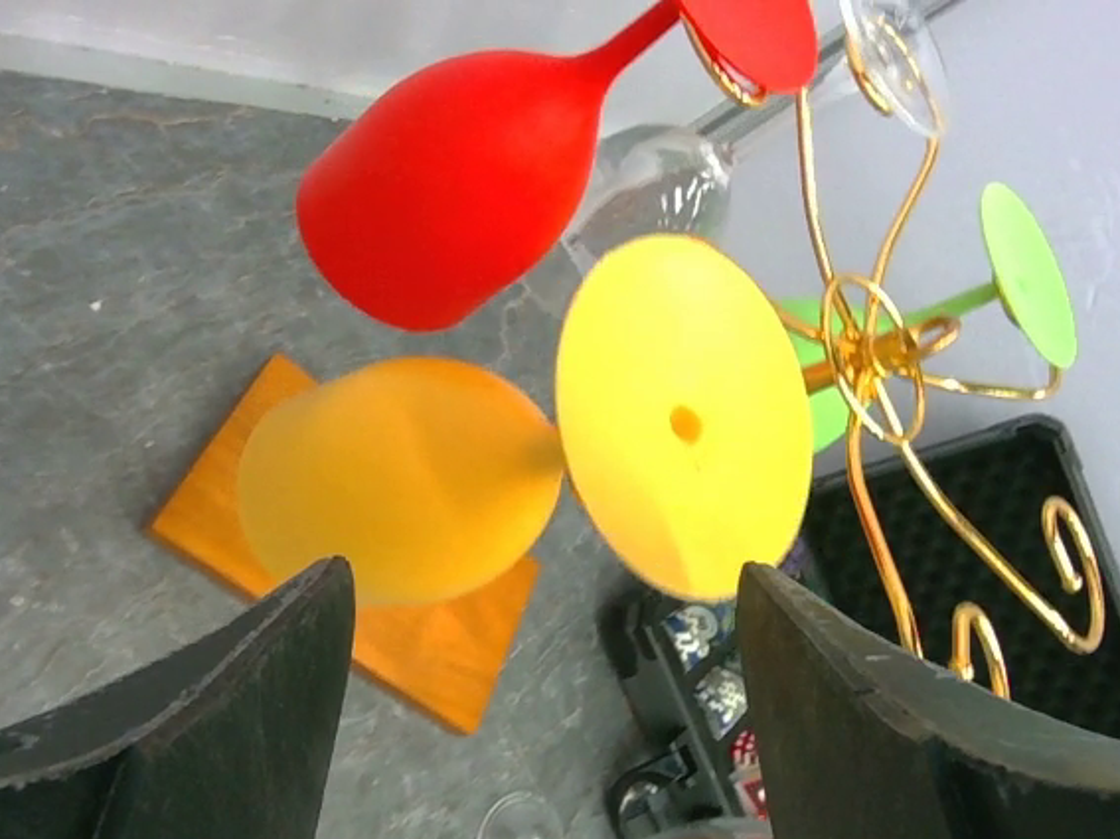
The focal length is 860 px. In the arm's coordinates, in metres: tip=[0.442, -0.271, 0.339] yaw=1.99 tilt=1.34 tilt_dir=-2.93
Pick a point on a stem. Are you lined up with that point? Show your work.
Stem: pixel (611, 58)
Going straight down, the gripper lands at: (77, 723)
Error right in the image: about 0.043 m
Error up in the image: about 0.170 m
Image right, in the arm's axes = (cos(yaw), sin(yaw)) = (cos(1.99), sin(1.99)) = (-0.407, 0.913)
Image up, in the arm's axes = (-sin(yaw), cos(yaw)) = (-0.913, -0.407)
Move = error right * image right + error up * image up = 0.043 * (-0.407, 0.913) + 0.170 * (-0.913, -0.407) = (-0.173, -0.030) m
Target = tip + move = (0.442, -0.271) + (-0.173, -0.030) = (0.269, -0.301) m
Distance to move = sqrt((-0.173)^2 + (-0.030)^2) = 0.176 m
Lined up (within 0.02 m)? 0.176 >= 0.02, so no
